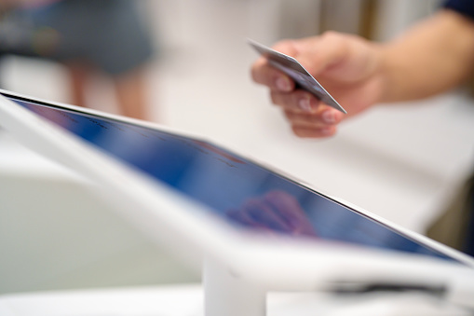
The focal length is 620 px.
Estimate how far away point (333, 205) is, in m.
0.40
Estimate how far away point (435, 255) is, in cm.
38.3
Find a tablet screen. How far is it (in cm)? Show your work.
Location: (230, 183)
Endpoints: (10, 97), (450, 257)
Span in the image = sqrt((450 - 10)^2 + (257 - 97)^2) = 468 px
Real span ≈ 29.3 cm
Distance = focal length * real span / span in the image = 620 * 29.3 / 468 = 38.8 cm
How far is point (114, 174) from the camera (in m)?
0.33
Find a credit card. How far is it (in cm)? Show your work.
Location: (296, 74)
Endpoints: (248, 39), (346, 112)
Span in the image = sqrt((346 - 248)^2 + (112 - 39)^2) = 122 px
Real span ≈ 8.6 cm
Distance = focal length * real span / span in the image = 620 * 8.6 / 122 = 43.7 cm
